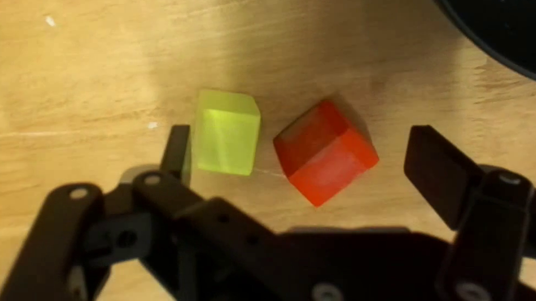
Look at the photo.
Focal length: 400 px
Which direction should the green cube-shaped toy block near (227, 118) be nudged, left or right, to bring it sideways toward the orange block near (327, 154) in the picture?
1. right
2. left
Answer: 1
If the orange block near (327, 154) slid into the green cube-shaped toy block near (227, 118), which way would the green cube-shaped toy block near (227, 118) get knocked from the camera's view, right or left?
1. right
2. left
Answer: 2
